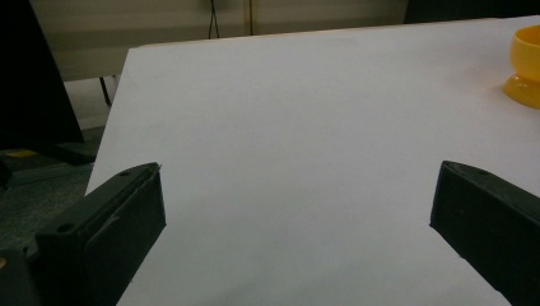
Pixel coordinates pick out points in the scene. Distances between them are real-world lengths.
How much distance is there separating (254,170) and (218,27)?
29.51 inches

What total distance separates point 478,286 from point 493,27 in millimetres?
548

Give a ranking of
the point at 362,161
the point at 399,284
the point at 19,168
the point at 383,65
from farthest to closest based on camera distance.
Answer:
the point at 19,168, the point at 383,65, the point at 362,161, the point at 399,284

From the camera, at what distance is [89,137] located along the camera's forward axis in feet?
3.824

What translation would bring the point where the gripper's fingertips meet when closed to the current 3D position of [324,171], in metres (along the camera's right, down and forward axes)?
(0.029, 0.006, 0.085)

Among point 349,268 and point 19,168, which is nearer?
point 349,268

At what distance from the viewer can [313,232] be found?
0.159m

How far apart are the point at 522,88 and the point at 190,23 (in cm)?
77.1

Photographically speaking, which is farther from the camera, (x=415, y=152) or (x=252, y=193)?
(x=415, y=152)

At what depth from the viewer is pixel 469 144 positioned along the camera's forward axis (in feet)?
0.731

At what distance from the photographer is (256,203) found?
6.90 inches

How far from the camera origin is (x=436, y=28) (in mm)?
483

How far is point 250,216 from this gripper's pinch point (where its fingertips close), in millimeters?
66

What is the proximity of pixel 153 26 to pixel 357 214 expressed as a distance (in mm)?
813

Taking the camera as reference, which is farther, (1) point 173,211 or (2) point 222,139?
(2) point 222,139

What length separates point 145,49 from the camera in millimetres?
387

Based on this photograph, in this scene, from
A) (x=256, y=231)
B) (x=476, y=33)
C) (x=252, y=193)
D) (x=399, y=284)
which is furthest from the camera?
(x=476, y=33)

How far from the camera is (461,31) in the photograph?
47.5 cm

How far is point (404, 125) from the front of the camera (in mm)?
244

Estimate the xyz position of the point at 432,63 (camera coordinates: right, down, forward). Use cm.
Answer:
(21.1, -11.7, 35.7)

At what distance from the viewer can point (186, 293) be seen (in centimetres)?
13.2

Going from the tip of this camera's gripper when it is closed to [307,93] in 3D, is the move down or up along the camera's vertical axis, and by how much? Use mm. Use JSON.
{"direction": "up", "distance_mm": 70}

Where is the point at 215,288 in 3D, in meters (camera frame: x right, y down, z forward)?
(-0.026, 0.066, 0.134)

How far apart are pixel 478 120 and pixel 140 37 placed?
82.1 centimetres

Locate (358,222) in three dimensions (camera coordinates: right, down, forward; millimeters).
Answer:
(53, 41, 164)

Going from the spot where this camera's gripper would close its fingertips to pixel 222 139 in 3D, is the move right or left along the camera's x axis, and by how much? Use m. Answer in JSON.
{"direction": "left", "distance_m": 0.049}
